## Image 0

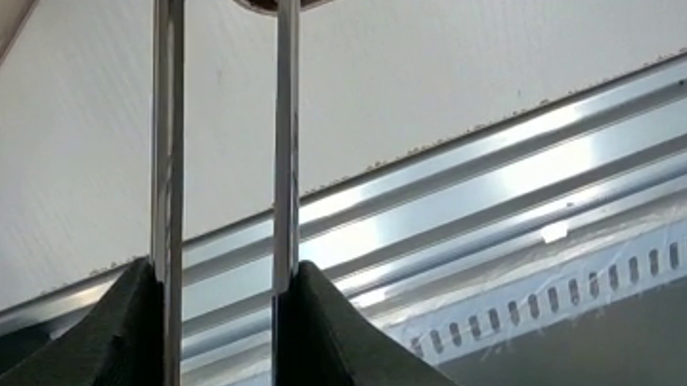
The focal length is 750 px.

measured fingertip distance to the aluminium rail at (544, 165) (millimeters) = 261
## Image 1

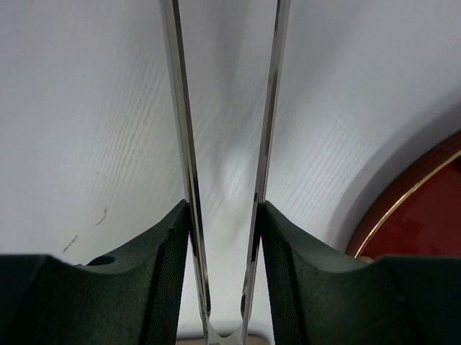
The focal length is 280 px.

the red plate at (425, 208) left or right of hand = right
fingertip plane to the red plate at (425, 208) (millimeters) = 23
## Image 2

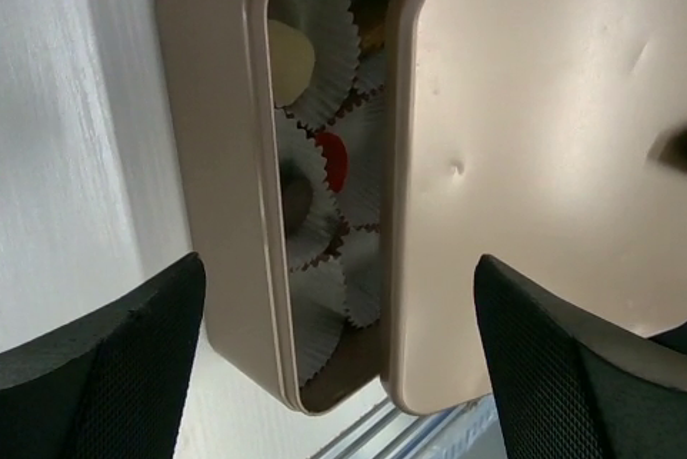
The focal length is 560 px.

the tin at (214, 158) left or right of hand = left
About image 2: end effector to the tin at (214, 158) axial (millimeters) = 60
